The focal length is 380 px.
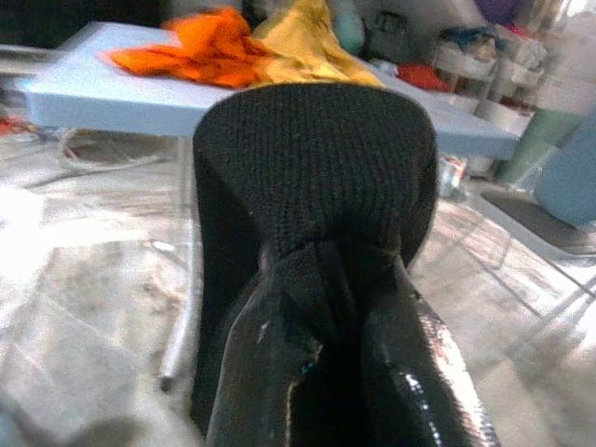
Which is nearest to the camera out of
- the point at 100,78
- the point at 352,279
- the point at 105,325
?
the point at 352,279

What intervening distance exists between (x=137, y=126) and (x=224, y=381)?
45.3 centimetres

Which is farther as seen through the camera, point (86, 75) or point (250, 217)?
point (86, 75)

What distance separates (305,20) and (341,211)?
24.56 inches

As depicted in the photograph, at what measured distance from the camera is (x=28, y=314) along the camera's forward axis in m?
0.961

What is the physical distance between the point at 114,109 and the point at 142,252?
86.5 centimetres

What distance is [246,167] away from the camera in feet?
0.268

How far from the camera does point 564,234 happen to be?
108.0 centimetres

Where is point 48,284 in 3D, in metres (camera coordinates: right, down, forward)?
(-0.700, 0.162, 1.053)

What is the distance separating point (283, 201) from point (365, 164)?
18 mm

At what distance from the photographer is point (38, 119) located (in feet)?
1.384

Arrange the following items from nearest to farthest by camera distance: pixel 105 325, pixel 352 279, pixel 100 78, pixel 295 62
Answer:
pixel 352 279, pixel 100 78, pixel 295 62, pixel 105 325

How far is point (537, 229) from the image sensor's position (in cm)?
107.5

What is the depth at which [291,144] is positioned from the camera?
79mm

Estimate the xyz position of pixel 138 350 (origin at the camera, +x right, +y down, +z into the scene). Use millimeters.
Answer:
(-394, 304, 925)

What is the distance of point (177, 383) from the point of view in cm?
86.2

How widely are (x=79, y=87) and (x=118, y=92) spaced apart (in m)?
0.043

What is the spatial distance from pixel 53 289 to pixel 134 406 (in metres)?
0.449

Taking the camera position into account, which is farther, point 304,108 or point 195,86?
point 195,86

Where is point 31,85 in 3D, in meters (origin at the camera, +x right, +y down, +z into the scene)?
(-0.299, -0.158, 0.420)

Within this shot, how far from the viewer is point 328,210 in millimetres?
73

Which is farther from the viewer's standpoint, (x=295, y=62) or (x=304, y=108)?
(x=295, y=62)

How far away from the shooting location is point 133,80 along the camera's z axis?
0.494 m
